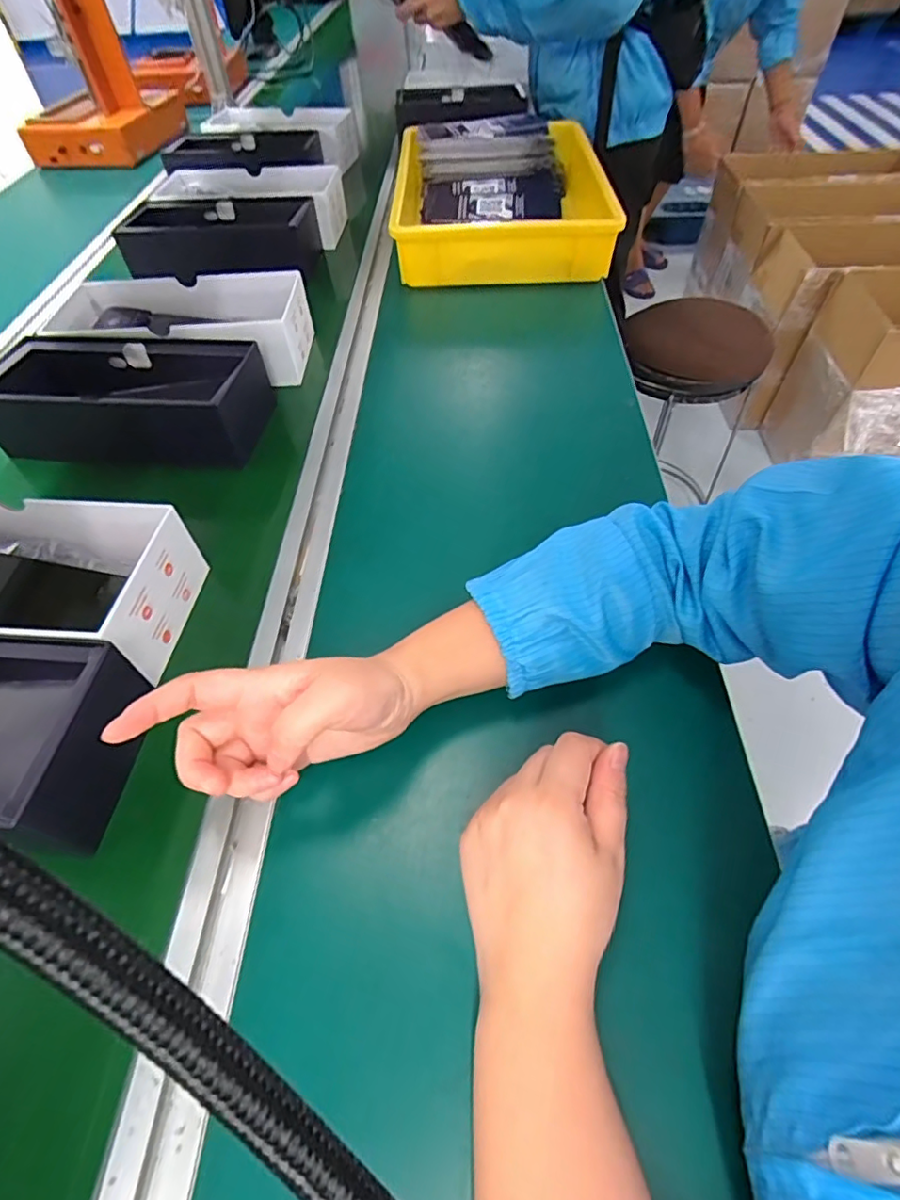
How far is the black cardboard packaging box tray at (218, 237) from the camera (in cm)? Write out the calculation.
Opposite edges: (117, 246), (321, 237)
Real size ≈ 29.2 cm
Size in pixels = √((321 - 117)² + (246 - 237)²) = 204 px
Focal length ≈ 550 px
Distance from the camera = focal length · real size / size in pixels = 550 · 29.2 / 204 = 78.7 cm
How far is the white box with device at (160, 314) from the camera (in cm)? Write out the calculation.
Opposite edges: (79, 286), (314, 338)
Real size ≈ 27.1 cm
Size in pixels = √((314 - 79)² + (338 - 286)²) = 241 px
Distance from the camera = focal length · real size / size in pixels = 550 · 27.1 / 241 = 61.8 cm
